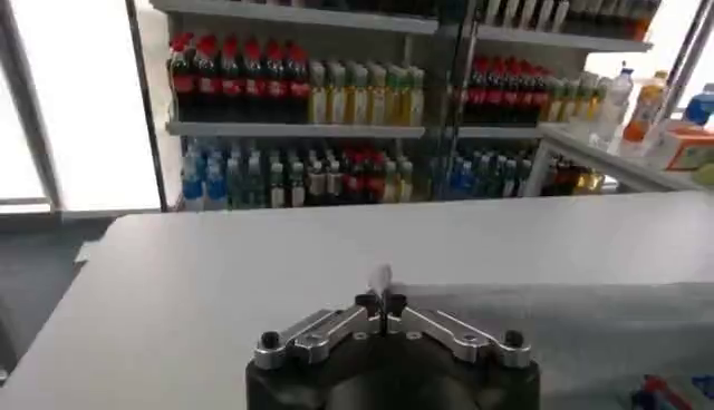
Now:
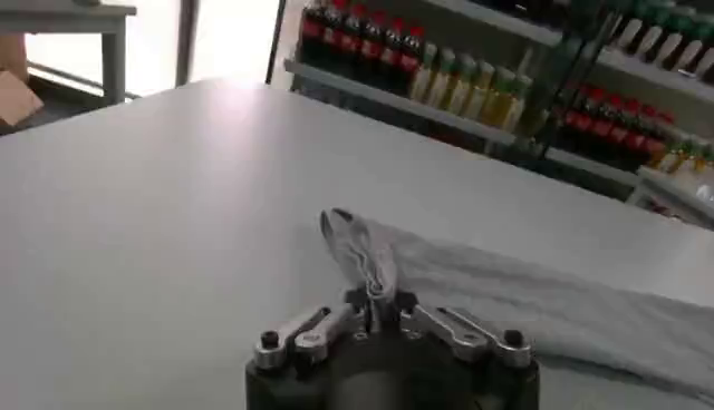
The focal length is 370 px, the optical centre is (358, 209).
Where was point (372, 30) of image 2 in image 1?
[251, 67]
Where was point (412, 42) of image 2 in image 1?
[297, 68]
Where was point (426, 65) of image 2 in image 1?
[319, 86]
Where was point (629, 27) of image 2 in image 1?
[492, 1]
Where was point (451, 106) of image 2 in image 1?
[355, 118]
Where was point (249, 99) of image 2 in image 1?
[163, 256]
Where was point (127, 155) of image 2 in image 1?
out of view
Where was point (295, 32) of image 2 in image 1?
[166, 88]
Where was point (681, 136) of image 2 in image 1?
[557, 83]
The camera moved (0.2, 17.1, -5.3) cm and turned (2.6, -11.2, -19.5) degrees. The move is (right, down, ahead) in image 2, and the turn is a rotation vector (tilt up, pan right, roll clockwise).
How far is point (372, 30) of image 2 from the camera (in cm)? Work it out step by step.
Same point in image 1: (251, 67)
Lens distortion: small
With the camera's turn undone = (251, 67) rotated by (-2.6, 11.2, 19.5) degrees = (374, 74)
Disparity in y = 74 - 30 = 44 px
Pixels from centre = 74 - 209 = -135 px
Depth = (focal length · move down - pixels from centre · move ahead) / disparity = (370 · 17.1 - (-135) · (-5.3)) / 44 = (6327 - 715.5) / 44 = 5611.5 / 44 = 127.5 cm
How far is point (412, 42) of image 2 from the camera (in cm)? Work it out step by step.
Same point in image 1: (297, 68)
Lens distortion: small
With the camera's turn undone = (297, 68) rotated by (-2.6, 11.2, 19.5) degrees = (416, 87)
Disparity in y = 87 - 42 = 45 px
Pixels from centre = 87 - 209 = -122 px
Depth = (focal length · move down - pixels from centre · move ahead) / disparity = (370 · 17.1 - (-122) · (-5.3)) / 45 = (6327 - 646.6) / 45 = 5680.4 / 45 = 126.2 cm
